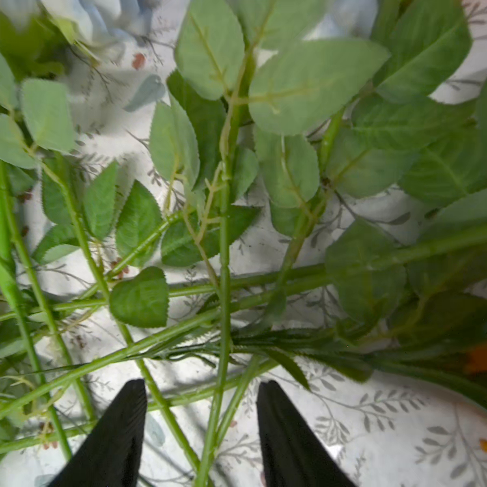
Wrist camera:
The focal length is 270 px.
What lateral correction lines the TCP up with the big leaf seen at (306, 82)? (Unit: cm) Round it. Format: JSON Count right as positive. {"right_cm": 4}
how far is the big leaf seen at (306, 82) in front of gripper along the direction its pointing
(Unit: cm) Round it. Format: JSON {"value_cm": 6}
